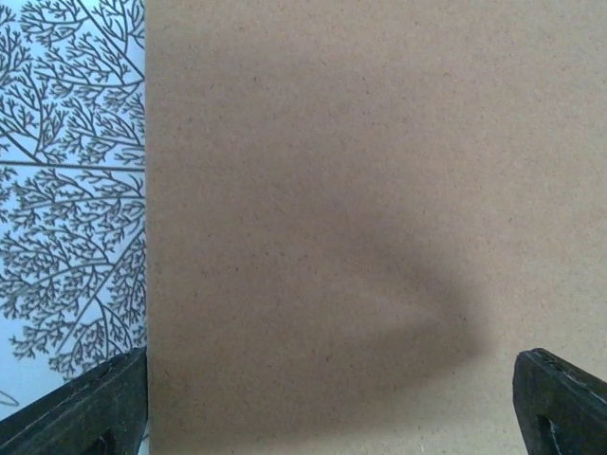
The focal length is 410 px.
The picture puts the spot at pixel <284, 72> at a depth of eleven centimetres.
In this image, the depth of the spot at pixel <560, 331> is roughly eleven centimetres.
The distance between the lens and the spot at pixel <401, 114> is eleven centimetres.
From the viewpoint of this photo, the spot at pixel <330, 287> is eleven centimetres away.
